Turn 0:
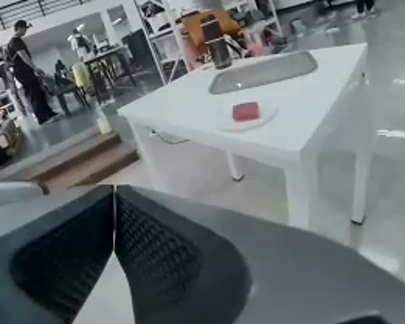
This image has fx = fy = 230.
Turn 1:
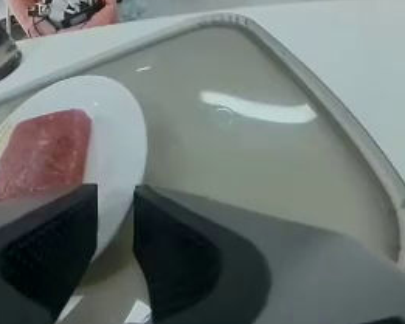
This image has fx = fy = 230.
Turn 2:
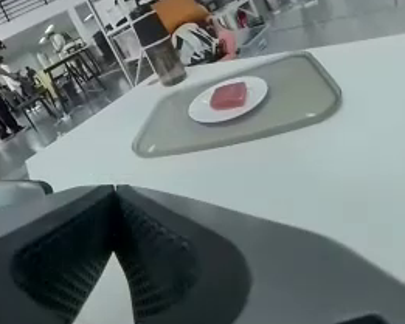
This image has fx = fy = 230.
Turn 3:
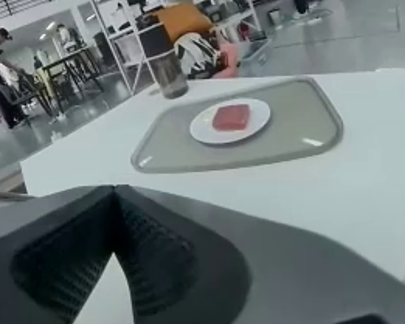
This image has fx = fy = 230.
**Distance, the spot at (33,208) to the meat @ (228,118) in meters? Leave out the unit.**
0.41

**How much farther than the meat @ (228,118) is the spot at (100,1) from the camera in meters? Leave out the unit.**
1.49

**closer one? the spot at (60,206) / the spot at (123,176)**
spot at (60,206)

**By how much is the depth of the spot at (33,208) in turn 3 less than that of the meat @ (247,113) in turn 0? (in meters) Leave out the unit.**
0.50

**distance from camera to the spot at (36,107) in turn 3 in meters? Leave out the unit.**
3.24

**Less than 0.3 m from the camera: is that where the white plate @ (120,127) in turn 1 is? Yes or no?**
Yes.

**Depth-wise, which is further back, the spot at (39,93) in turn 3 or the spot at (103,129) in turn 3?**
spot at (39,93) in turn 3

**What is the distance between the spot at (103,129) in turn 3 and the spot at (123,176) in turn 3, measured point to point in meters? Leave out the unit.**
0.29

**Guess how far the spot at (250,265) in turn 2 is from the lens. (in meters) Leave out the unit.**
0.07

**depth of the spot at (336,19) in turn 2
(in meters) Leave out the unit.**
2.54

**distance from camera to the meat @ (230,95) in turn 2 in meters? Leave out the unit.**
0.44

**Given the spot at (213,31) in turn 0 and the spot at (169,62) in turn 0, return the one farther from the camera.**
spot at (169,62) in turn 0

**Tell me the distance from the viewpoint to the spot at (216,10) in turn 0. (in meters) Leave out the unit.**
2.22

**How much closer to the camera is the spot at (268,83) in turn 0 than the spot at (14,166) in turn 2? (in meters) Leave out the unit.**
1.34

